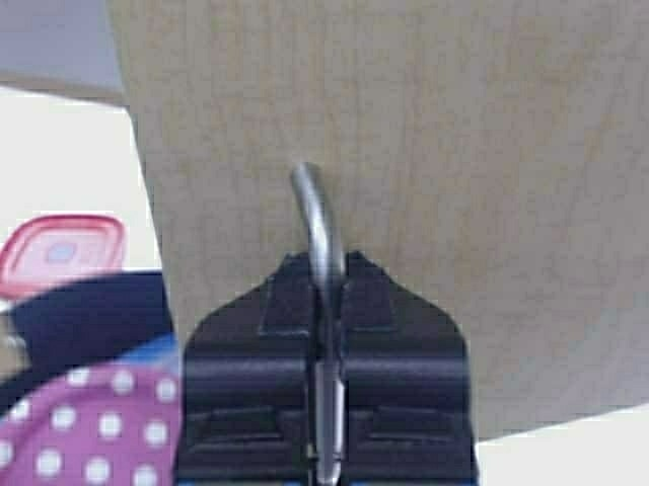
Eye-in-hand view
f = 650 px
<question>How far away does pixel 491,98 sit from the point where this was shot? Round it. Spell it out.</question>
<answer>Twenty-one centimetres</answer>
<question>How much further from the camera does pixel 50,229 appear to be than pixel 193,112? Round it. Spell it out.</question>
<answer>Fifty-seven centimetres</answer>
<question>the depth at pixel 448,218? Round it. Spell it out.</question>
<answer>Twenty-five centimetres</answer>
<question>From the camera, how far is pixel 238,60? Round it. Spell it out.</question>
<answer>Nineteen centimetres</answer>
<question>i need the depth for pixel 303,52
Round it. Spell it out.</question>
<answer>Nineteen centimetres</answer>
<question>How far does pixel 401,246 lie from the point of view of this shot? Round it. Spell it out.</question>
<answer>Twenty-six centimetres</answer>
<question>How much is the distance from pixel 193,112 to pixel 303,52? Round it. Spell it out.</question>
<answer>Four centimetres</answer>
